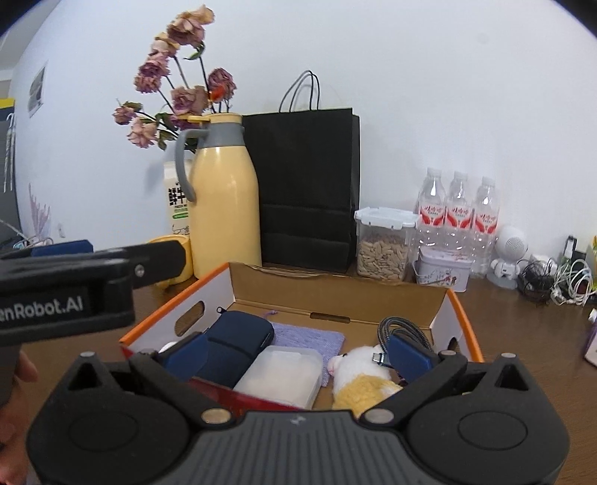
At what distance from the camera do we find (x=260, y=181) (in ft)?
1.857

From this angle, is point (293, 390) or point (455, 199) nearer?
point (293, 390)

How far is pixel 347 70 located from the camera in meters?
0.502

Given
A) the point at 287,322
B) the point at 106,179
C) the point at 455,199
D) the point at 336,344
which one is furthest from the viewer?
the point at 106,179

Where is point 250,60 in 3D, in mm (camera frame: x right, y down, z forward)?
(-126, -540, 556)

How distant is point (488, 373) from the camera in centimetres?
6.8

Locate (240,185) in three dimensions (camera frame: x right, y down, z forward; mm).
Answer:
(-102, -147, 461)

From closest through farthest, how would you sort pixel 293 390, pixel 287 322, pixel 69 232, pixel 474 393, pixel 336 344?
1. pixel 474 393
2. pixel 293 390
3. pixel 336 344
4. pixel 287 322
5. pixel 69 232

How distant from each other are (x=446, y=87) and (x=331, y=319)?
21.41 inches

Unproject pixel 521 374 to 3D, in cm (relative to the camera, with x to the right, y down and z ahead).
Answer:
(7.1, 3.4, 6.3)

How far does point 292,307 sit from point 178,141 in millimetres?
325

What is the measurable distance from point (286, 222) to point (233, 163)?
6.88 inches

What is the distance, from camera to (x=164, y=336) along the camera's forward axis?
10.96 inches

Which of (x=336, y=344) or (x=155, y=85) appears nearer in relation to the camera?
(x=336, y=344)

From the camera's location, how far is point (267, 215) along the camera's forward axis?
1.912 ft

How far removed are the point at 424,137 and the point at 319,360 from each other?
517 millimetres

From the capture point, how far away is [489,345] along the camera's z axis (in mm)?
321

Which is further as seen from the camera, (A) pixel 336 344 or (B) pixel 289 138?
(B) pixel 289 138

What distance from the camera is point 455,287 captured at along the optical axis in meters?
0.474

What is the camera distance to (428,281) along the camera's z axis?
0.485m

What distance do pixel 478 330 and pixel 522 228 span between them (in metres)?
0.336

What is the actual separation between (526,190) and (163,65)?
2.689ft

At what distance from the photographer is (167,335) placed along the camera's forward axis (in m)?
0.284
